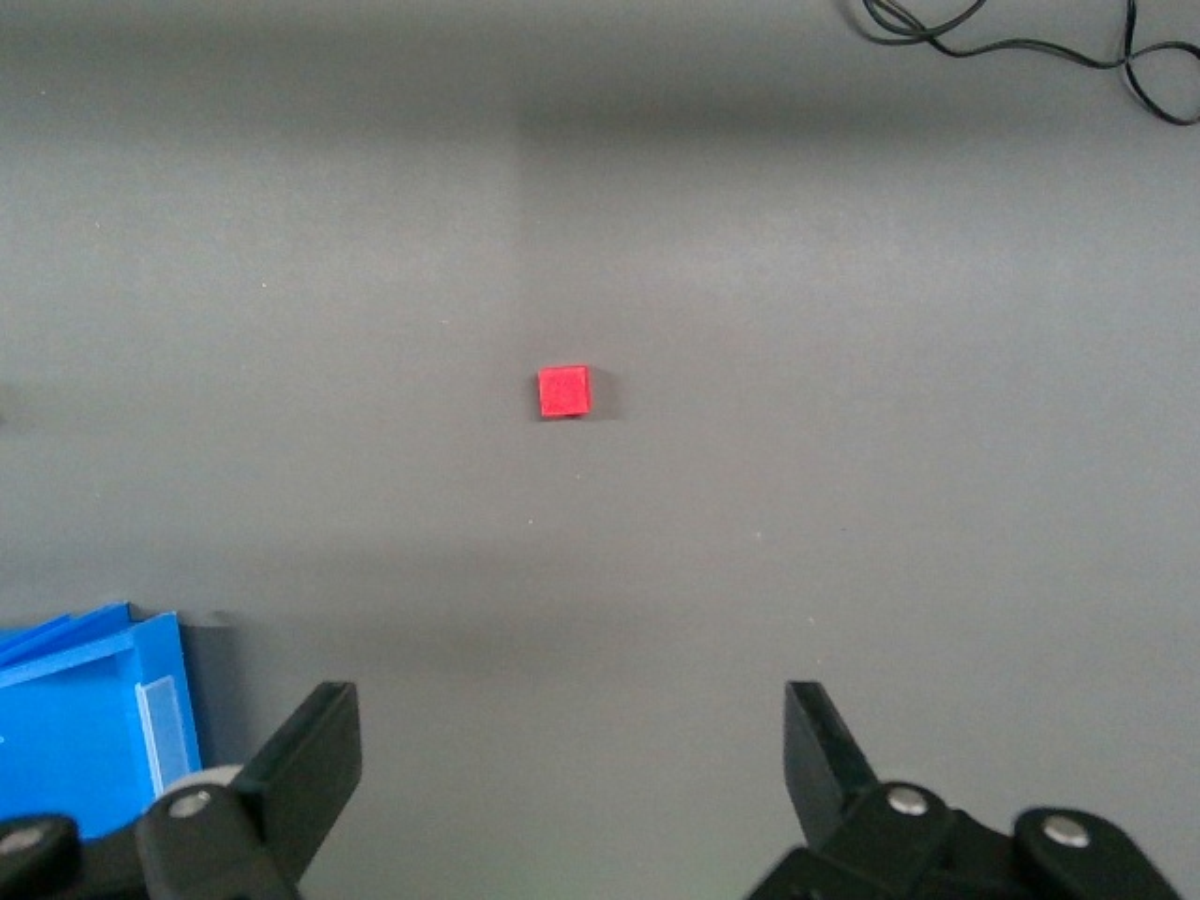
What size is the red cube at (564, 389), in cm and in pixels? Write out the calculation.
Actual size ~ 4.0 cm
Edges: (564, 366), (564, 417)
Size in pixels = 417 - 366 = 51 px
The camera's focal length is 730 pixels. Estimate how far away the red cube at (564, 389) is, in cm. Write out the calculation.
Distance = focal length * actual size / size in pixels = 730 * 4.0 / 51 = 57.3 cm
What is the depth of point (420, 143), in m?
0.570
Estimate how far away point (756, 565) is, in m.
0.602
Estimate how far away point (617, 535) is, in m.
0.606
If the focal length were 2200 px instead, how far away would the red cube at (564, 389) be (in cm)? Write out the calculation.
Distance = focal length * actual size / size in pixels = 2200 * 4.0 / 51 = 172.5 cm
